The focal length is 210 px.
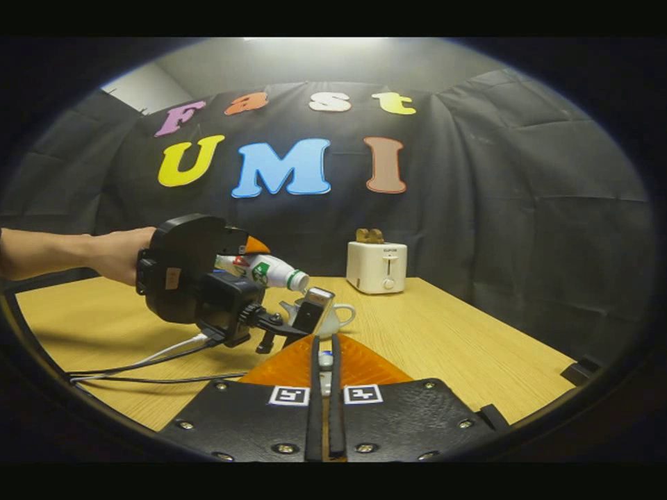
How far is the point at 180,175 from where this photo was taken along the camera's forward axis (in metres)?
0.619

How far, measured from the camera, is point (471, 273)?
602mm

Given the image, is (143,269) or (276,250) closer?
(143,269)

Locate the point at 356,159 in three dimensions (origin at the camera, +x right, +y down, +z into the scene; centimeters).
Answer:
(9.5, -39.3, 72.7)

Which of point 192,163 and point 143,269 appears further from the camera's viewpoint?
point 192,163

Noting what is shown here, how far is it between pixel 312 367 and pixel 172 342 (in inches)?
10.87

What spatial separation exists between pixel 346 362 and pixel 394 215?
0.738 m

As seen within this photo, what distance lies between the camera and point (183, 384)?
128 mm

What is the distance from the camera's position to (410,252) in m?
0.781

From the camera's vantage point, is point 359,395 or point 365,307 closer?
point 359,395

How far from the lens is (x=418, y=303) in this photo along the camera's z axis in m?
0.475

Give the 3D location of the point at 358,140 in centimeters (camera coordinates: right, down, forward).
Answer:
(11.4, -49.7, 72.0)

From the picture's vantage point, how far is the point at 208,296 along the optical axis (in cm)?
17.0

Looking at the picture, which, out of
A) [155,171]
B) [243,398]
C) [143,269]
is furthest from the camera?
[155,171]

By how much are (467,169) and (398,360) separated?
803 mm

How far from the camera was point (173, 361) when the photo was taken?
0.166 m

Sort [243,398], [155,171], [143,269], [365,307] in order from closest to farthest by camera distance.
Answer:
[243,398] → [143,269] → [365,307] → [155,171]

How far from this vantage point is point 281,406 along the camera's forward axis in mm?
51

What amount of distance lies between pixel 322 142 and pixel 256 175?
0.288 meters

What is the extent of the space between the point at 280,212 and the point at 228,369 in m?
0.613

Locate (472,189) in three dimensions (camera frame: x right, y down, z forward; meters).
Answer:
(0.529, -0.271, 0.611)

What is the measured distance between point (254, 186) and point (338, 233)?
359 mm

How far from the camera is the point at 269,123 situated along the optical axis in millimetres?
667
